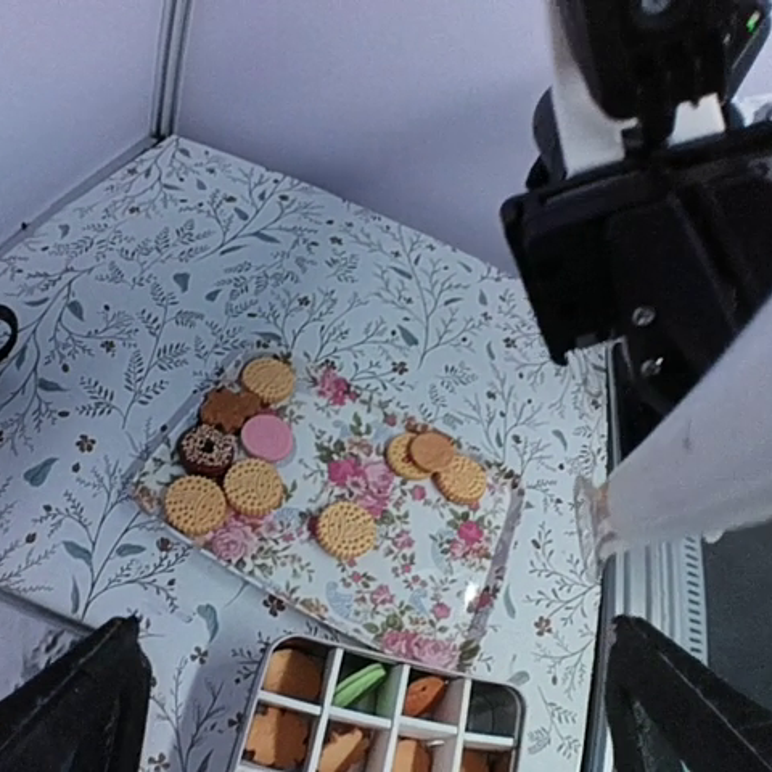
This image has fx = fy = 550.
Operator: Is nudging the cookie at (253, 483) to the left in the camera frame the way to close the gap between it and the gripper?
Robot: no
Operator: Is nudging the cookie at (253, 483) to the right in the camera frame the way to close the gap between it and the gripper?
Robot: yes
